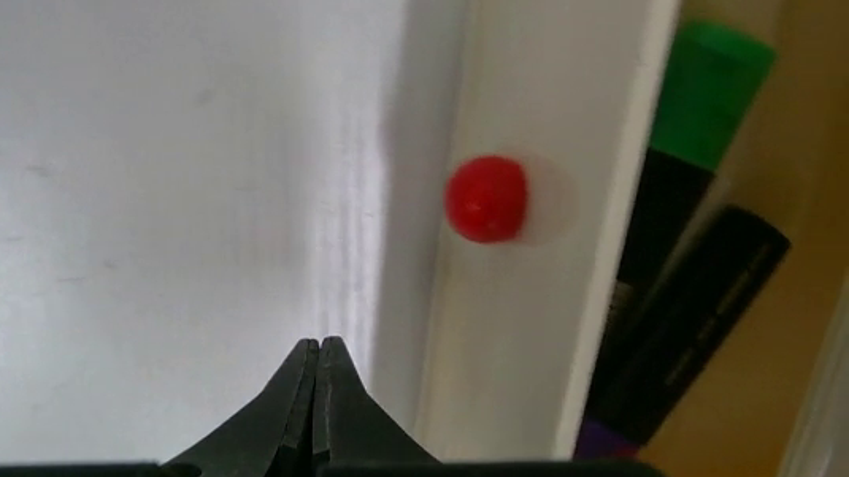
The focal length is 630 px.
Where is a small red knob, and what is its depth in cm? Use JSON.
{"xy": [487, 187], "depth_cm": 12.8}
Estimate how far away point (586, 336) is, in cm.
10.9
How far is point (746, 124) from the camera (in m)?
0.171
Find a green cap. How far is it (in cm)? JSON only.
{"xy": [716, 68], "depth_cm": 15.1}
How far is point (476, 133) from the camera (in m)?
0.156
